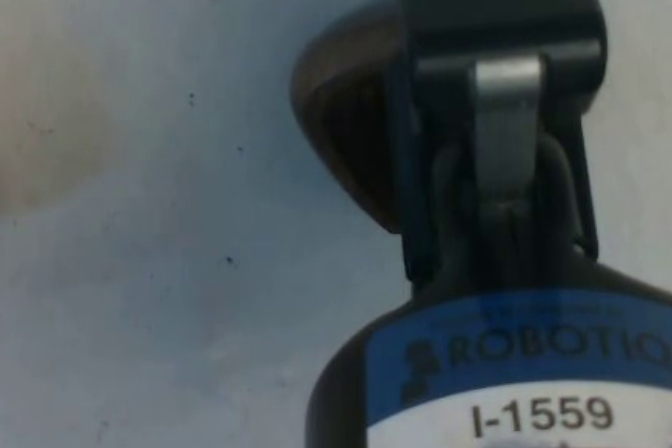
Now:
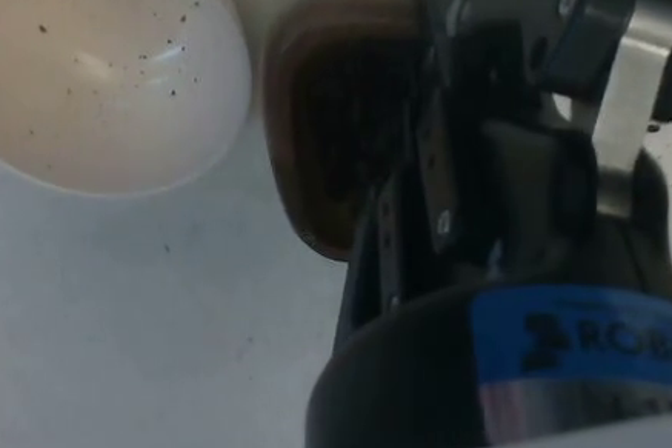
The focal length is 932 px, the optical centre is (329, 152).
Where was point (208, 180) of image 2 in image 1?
out of view
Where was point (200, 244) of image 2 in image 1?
[5, 342]
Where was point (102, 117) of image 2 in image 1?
out of view
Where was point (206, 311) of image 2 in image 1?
[43, 403]
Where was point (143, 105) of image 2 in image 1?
out of view
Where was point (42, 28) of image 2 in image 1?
out of view
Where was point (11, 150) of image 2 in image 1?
out of view
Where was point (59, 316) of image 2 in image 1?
out of view
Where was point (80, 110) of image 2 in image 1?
out of view
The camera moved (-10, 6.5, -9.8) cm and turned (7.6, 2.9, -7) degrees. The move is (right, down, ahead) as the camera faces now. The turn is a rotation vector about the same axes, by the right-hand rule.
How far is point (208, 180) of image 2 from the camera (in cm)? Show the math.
In image 1: out of view, so can't triangulate
Depth by eye ≈ 44.2 cm
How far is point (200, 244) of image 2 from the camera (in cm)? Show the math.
In image 1: (5, 342)
Lens distortion: small
With the camera's turn undone = (5, 342) rotated by (-7.6, -2.9, 7) degrees = (-91, 433)
Shift in x = -91 - 200 = -291 px
Pixels from centre = -91 - 329 = -420 px
Depth = (focal length * move right - pixels from centre * move ahead) / shift = (932 * (-10) - (-420) * (-9.8)) / (-291) = (-9320 - 4116) / (-291) = -13436 / (-291) = 46.2 cm
